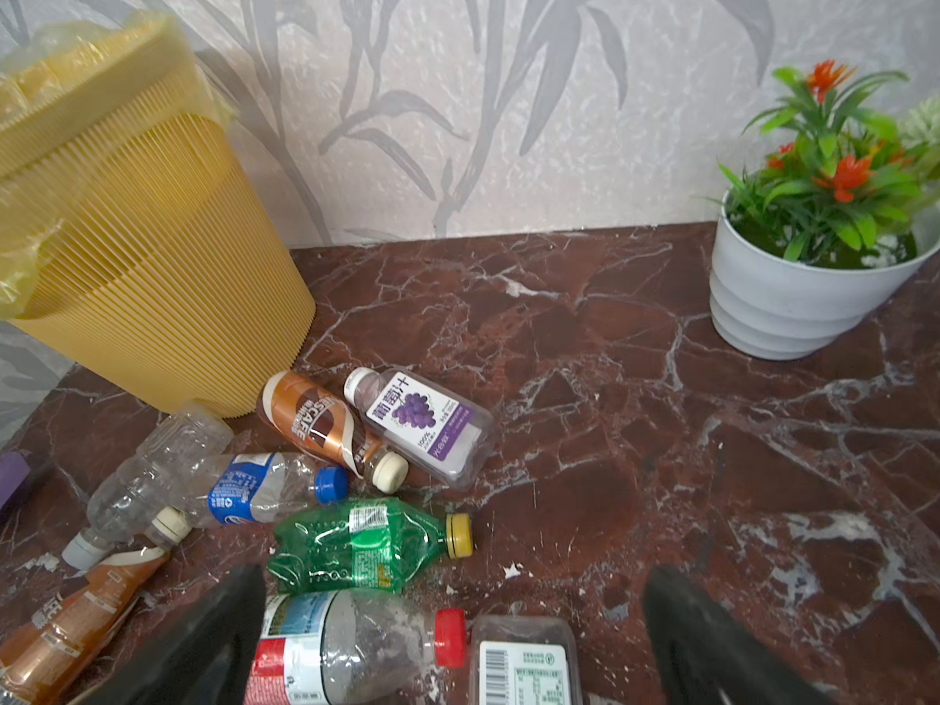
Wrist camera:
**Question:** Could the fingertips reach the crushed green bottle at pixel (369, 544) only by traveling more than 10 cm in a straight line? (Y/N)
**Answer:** Y

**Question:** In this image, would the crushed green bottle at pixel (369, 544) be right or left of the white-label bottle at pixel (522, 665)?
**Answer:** left

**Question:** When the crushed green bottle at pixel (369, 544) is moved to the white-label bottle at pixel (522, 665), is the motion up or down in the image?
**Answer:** down

